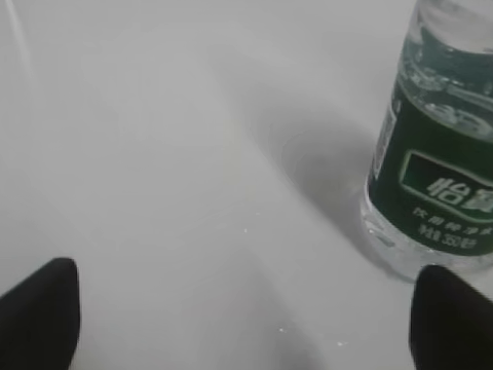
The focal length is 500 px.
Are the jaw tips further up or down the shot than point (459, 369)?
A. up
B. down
A.

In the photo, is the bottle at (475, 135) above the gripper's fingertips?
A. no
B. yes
B.

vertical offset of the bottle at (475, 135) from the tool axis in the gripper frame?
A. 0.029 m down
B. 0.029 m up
B.

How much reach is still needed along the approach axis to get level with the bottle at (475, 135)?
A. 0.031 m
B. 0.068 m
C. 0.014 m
A.

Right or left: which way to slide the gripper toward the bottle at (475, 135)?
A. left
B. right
B.

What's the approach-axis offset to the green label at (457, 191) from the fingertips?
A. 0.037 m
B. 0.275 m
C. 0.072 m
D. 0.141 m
A.

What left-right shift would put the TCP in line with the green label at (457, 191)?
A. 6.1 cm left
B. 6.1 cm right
B.

